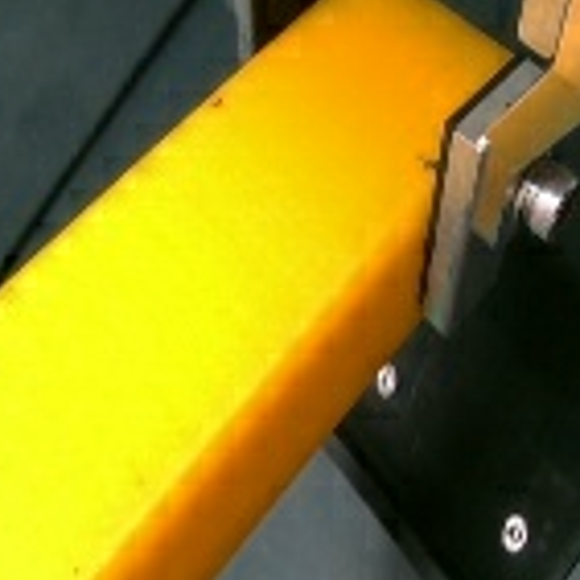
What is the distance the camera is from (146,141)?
1.337ft

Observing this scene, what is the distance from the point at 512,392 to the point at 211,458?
20.7cm

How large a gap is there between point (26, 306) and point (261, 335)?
4.3cm

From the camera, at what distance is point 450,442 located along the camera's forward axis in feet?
0.931

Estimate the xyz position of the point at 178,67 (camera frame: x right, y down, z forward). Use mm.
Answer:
(-69, -104, 412)

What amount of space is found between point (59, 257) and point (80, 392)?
0.023m

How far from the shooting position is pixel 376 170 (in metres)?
0.128

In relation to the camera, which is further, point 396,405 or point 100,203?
point 396,405

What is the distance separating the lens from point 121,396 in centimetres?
10.8

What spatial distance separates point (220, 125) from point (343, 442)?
142 millimetres

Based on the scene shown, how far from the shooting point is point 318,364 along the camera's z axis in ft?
0.377

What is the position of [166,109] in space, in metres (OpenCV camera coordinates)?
(-0.076, -0.084, 0.407)

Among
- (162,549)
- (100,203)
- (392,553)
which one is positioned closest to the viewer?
(162,549)

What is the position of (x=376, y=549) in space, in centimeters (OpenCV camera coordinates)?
(4.0, 9.0, 29.2)

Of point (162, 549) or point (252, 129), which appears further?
point (252, 129)

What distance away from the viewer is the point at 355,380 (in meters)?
0.131

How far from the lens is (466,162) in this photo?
0.358ft

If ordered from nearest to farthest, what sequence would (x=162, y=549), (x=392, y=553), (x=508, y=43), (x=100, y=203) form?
(x=162, y=549) < (x=100, y=203) < (x=392, y=553) < (x=508, y=43)

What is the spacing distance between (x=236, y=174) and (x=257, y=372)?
0.035 metres

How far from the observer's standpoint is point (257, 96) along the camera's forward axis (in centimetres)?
13.9

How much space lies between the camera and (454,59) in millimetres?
142
